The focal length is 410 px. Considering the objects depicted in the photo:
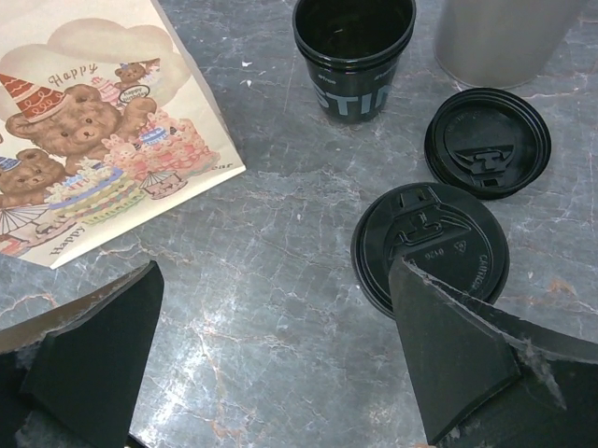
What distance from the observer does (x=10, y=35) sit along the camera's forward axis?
180 mm

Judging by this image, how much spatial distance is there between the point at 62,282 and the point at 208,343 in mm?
158

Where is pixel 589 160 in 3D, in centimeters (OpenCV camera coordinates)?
(24.3, -5.4, 34.9)

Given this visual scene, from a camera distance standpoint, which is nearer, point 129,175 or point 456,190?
point 456,190

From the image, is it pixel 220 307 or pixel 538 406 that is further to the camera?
pixel 220 307

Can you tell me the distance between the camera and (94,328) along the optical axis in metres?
0.093

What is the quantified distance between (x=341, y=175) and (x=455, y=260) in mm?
160

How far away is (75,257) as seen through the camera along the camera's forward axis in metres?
0.373

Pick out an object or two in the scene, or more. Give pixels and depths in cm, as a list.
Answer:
- black lid [432, 238]: 24.0 cm
- takeout coffee cup [352, 89]: 31.5 cm

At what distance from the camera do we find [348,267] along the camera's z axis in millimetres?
342

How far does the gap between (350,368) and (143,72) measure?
25.5cm

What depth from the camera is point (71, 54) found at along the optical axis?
8.00 inches

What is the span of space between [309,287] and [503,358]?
0.874 ft

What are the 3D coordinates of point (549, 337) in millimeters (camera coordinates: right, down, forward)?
(50, 23, 82)

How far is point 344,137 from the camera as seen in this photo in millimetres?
382

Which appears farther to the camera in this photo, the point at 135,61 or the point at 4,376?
the point at 135,61

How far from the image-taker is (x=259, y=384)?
31.9 cm

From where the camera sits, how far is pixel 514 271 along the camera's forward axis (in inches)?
12.84
